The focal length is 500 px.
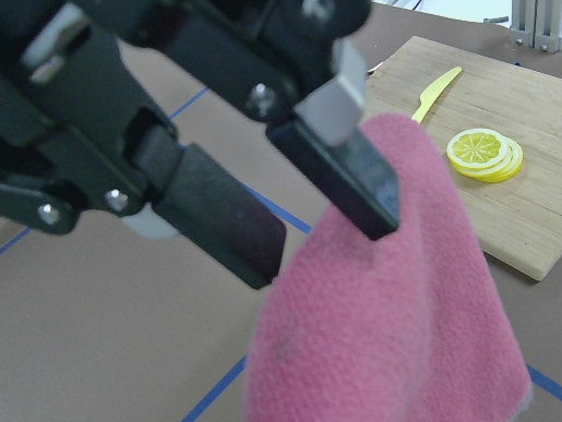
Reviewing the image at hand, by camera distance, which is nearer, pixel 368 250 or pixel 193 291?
pixel 368 250

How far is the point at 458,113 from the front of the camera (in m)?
0.575

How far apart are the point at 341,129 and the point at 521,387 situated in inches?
5.52

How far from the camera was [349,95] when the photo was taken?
102 millimetres

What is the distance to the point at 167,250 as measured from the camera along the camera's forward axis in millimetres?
606

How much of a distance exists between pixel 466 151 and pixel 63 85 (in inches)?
18.48

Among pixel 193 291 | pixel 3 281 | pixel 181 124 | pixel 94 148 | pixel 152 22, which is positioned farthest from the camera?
pixel 181 124

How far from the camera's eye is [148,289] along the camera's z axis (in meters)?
0.577

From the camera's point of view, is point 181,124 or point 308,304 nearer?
point 308,304

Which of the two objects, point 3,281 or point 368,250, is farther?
point 3,281

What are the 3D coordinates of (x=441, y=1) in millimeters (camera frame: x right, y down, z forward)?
(302, -395, 924)

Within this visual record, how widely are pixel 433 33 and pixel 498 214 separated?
0.347 m

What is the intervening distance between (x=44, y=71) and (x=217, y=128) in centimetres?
63.1

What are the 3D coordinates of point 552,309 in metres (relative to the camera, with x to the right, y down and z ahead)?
(0.230, 0.083, 0.420)

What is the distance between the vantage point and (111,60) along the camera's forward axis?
0.123 metres

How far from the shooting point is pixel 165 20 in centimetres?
8.7

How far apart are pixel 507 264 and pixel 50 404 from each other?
466mm

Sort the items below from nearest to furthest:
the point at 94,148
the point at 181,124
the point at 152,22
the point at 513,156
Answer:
the point at 152,22, the point at 94,148, the point at 513,156, the point at 181,124

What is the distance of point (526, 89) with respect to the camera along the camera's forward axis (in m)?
0.566

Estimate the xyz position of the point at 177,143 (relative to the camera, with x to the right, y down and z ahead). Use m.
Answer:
(-0.028, -0.018, 0.137)

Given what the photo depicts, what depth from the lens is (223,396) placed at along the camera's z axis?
469 millimetres

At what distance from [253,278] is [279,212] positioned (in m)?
0.442

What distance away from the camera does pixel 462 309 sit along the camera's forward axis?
0.175m
